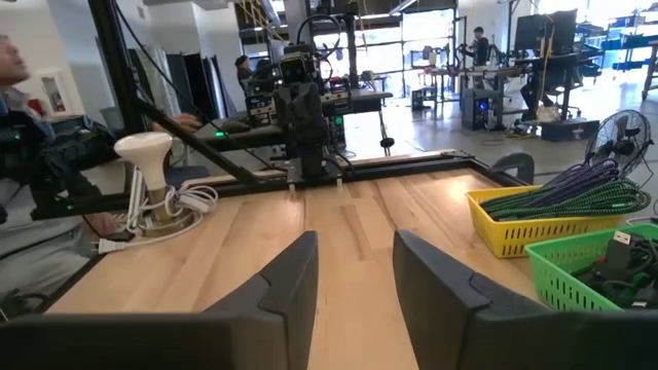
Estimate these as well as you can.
Please give the three-axis offset from the jaws to the green basket at pixel <560, 256>. Give it in inches. Answer in JSON. Use signs: + is left and up and forward.
Answer:
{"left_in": -9.2, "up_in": -5.3, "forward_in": 7.9}
How far ahead along the tool axis is the yellow basket at pixel <506, 236> from the TCP? Give it in inches. Answer in JSON.
Answer:
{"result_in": 10.2}
Could you work out how far sideways the hand has to go to line up with the yellow basket at pixel <506, 236>? Give it in inches. Answer in JSON. Positive means left.
Answer:
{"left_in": -8.2}
